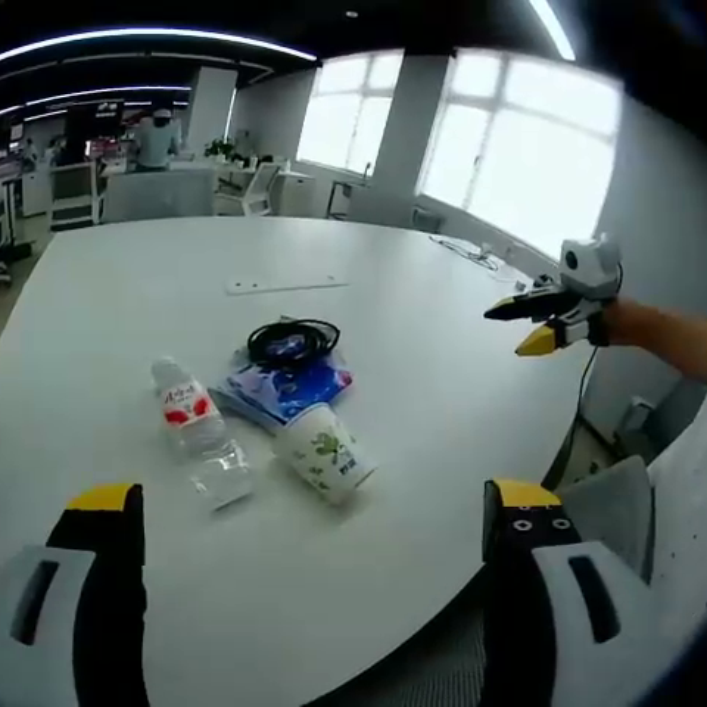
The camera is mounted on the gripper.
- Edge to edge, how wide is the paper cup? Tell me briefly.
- Edge to edge, the paper cup spans 56 mm.
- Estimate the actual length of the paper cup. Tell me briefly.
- A ruler laid along the paper cup would read about 84 mm.
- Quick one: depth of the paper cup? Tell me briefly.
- From the lens, the paper cup is about 263 mm away.
